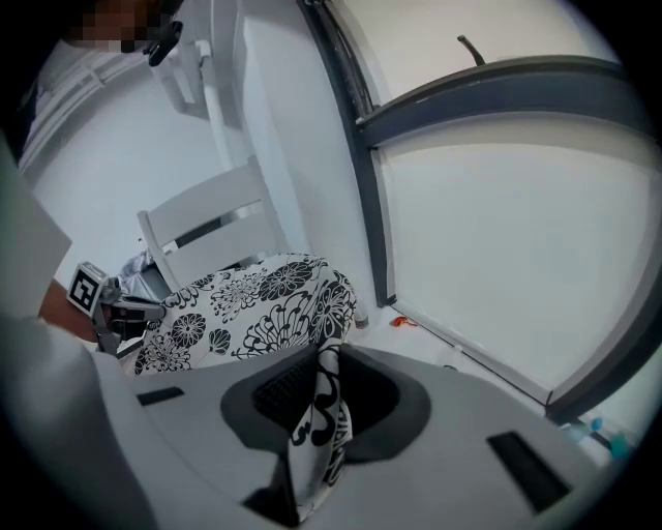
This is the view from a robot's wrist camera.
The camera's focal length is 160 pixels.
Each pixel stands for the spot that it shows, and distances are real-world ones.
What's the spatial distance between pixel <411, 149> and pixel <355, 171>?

About 22.2 centimeters

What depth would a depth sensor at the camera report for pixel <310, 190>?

About 50.9 centimeters

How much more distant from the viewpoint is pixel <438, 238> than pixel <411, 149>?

About 7.3 centimeters

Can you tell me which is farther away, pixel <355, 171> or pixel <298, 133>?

Pixel <355, 171>

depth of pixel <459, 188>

About 33.5 centimeters

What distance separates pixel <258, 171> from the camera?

About 34.9 centimeters

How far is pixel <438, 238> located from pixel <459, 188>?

About 18.0 centimeters

